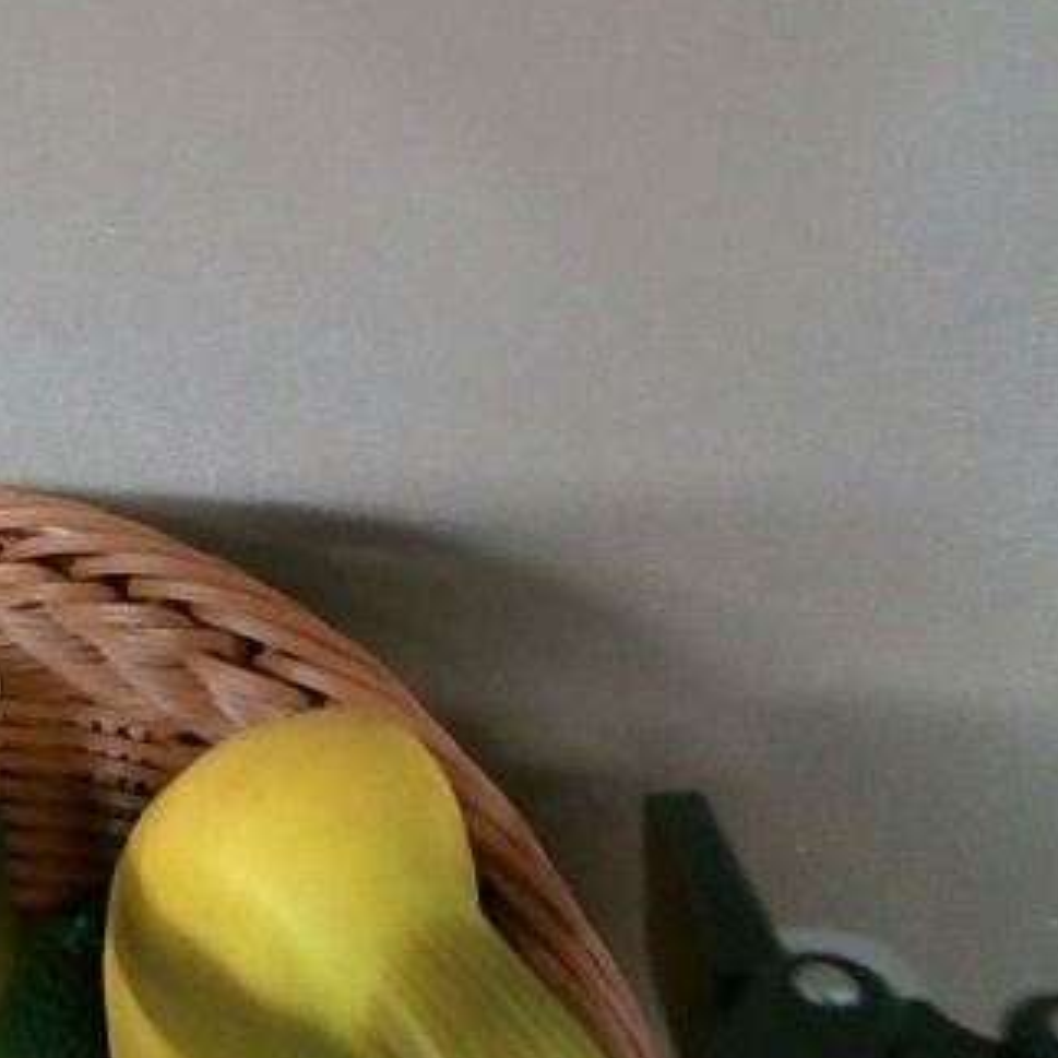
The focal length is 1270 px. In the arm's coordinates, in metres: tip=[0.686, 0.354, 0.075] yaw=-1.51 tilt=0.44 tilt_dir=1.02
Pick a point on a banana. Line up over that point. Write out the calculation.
Banana: pixel (325, 954)
Where the gripper would land: (327, 843)
Offset right in the image ≈ 0.019 m
Offset up in the image ≈ 0.001 m
Image right, in the arm's axes = (cos(yaw), sin(yaw)) = (cos(-1.51), sin(-1.51)) = (0.061, -0.998)
Image up, in the arm's axes = (-sin(yaw), cos(yaw)) = (0.998, 0.061)
Move = offset right × image right + offset up × image up = 0.019 × (0.061, -0.998) + 0.001 × (0.998, 0.061) = (0.002, -0.019) m
Goal = tip + move = (0.686, 0.354) + (0.002, -0.019) = (0.688, 0.335) m
Distance to move = √(0.002² + (-0.019)²) = 0.019 m
Lined up before the move (within 0.02 m)? 0.019 < 0.02, so yes
